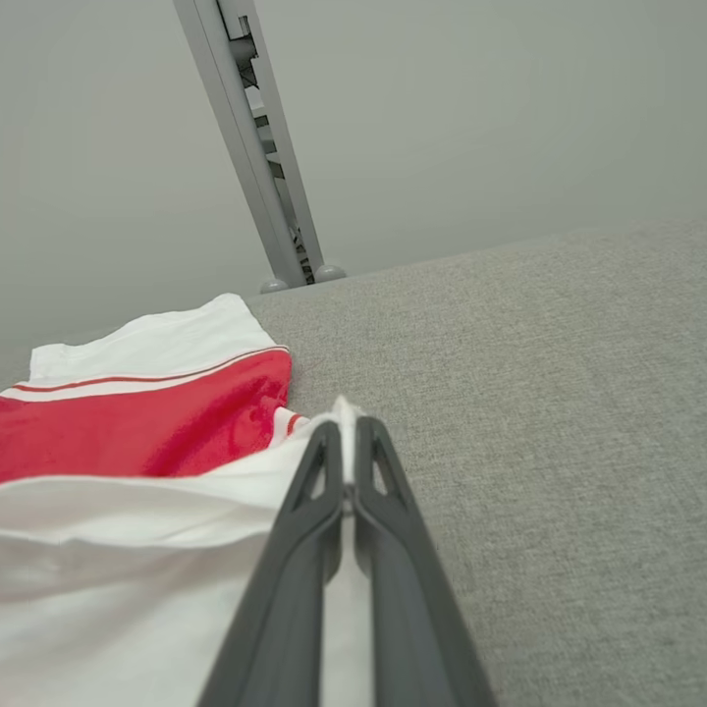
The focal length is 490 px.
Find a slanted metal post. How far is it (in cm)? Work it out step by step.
Location: (255, 148)
Edge pixels: (226, 148), (287, 128)
Apparent size = sqrt((287 - 226)^2 + (148 - 128)^2) = 64 px
Real size: about 6.8 cm
Distance from the camera = focal length * real size / apparent size = 490 * 6.8 / 64 = 52.1 cm
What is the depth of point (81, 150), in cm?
51.1
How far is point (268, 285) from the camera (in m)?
0.62
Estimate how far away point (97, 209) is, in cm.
54.9
